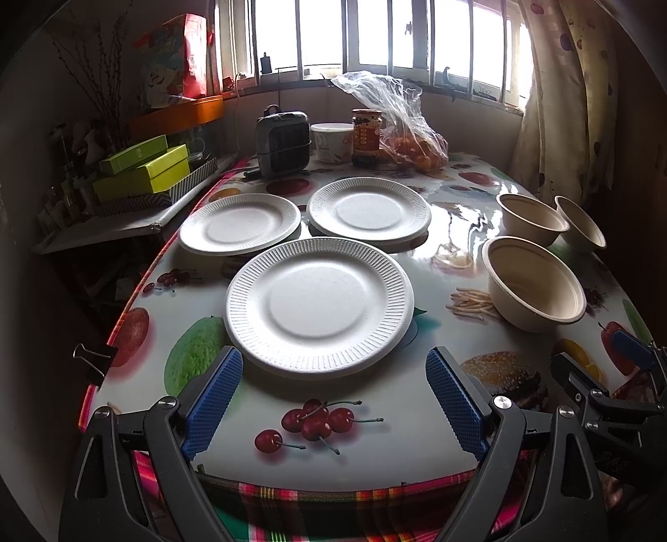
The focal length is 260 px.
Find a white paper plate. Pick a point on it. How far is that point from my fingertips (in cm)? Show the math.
Where the fingertips would meet: at (331, 346), depth ~ 13.1 cm
White paper plate: at (318, 307), depth ~ 23.5 cm
Ahead = object depth - fingertip depth = 23.5 - 13.1 = 10.4 cm
Right of the fingertips ~ -1.2 cm
Down from the fingertips ~ -0.9 cm
Straight-line distance = sqrt(ahead**2 + right**2 + down**2) = sqrt(10.4**2 + (-1.2)**2 + (-0.9)**2) = 10.5 cm
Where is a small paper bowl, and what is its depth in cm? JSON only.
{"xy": [526, 213], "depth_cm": 33.3}
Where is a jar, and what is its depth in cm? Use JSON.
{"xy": [367, 121], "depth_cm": 46.0}
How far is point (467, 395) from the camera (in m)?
0.07
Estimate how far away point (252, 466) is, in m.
0.13
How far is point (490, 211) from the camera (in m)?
0.39
